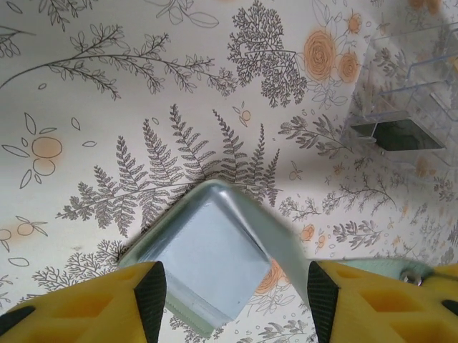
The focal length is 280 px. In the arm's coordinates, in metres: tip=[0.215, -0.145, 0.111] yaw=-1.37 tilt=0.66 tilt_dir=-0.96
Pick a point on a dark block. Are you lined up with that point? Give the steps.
Dark block: pixel (401, 134)
Going straight down, the gripper lands at: (143, 202)
Error right in the picture ≈ 0.245 m
Error up in the picture ≈ 0.030 m
Picture right, in the arm's axes = (cos(yaw), sin(yaw)) = (cos(-1.37), sin(-1.37)) = (0.199, -0.980)
Picture up, in the arm's axes = (-sin(yaw), cos(yaw)) = (0.980, 0.199)
Move = error right × picture right + error up × picture up = 0.245 × (0.199, -0.980) + 0.030 × (0.980, 0.199) = (0.078, -0.234) m
New position = tip + move = (0.215, -0.145) + (0.078, -0.234) = (0.293, -0.379) m
Length of the move = √(0.078² + (-0.234)²) = 0.247 m
Lined up (within 0.02 m)? 0.247 ≥ 0.02, so no
